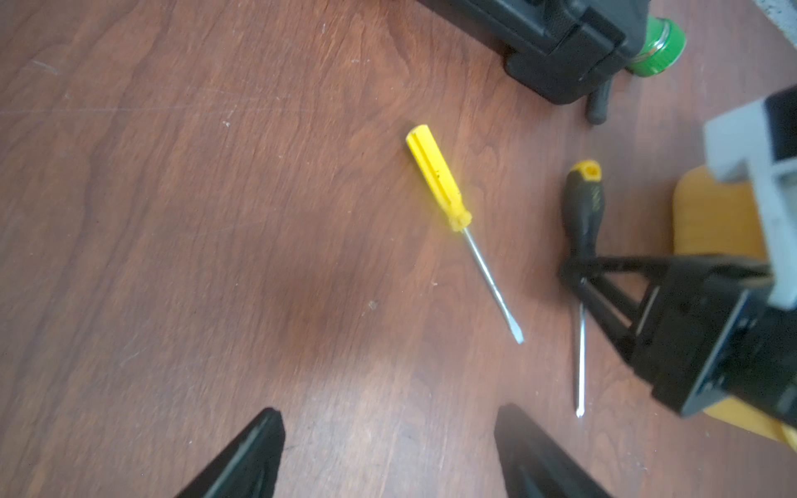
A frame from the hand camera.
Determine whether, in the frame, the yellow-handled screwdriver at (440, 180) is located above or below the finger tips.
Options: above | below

above

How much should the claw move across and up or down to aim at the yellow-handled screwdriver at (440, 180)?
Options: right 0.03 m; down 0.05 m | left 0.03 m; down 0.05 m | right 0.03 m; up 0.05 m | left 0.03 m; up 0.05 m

right 0.03 m; up 0.05 m

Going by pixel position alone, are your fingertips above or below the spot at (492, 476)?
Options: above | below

above

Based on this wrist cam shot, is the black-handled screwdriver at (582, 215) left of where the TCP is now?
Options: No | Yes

No

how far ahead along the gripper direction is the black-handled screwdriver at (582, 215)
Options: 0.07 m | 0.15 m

0.15 m

